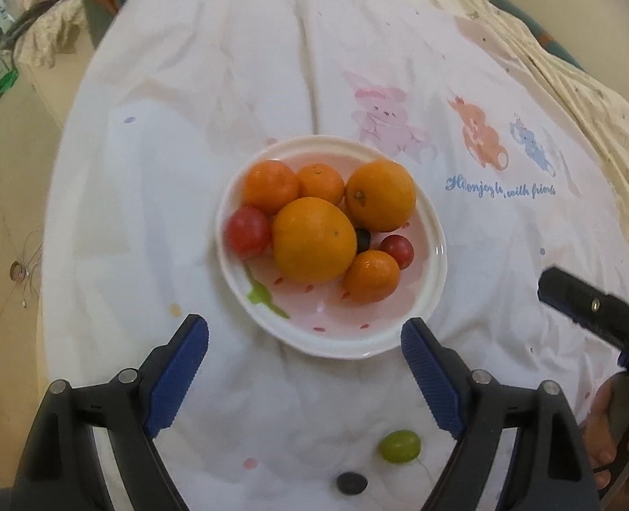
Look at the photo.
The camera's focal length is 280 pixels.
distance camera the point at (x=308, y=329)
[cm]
About 19.6 cm.
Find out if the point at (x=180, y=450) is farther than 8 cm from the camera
Yes.
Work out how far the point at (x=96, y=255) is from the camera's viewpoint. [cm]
About 16.7 cm.
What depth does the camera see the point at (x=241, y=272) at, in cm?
About 19.2 cm.
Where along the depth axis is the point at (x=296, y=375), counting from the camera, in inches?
About 7.6 in.
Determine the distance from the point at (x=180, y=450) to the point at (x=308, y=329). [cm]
About 13.4 cm.
